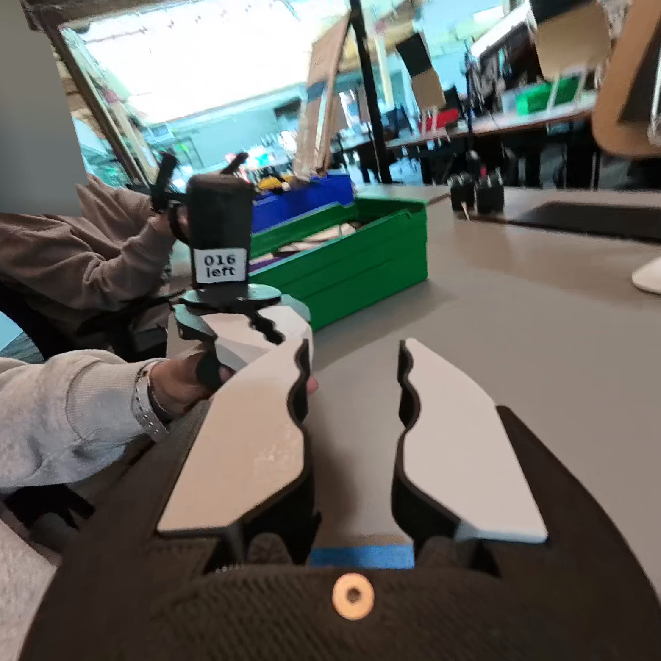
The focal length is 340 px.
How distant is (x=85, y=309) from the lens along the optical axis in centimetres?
94.4

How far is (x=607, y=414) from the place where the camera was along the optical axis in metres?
0.213

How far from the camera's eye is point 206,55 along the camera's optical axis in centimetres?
546.3

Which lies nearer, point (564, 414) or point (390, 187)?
point (564, 414)

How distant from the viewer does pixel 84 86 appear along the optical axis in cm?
483.3

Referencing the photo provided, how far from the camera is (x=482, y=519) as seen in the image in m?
0.060

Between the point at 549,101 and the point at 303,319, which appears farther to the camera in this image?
the point at 549,101

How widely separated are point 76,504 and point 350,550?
669mm

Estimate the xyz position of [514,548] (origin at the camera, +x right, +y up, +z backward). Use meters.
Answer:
(0.033, -0.039, -0.056)

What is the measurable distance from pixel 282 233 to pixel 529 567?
22.56 inches

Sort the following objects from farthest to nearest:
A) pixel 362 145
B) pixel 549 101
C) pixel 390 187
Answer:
pixel 362 145
pixel 549 101
pixel 390 187

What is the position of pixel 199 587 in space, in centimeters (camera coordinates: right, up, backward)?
(-1.9, -3.8, -4.9)

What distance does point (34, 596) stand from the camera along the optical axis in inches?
9.76

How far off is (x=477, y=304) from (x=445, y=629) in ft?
1.252

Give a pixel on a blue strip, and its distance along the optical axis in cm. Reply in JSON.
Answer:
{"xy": [361, 556], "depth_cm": 18.7}

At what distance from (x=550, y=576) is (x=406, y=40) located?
119.45 inches

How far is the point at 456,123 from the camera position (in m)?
2.437

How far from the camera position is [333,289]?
1.405 ft
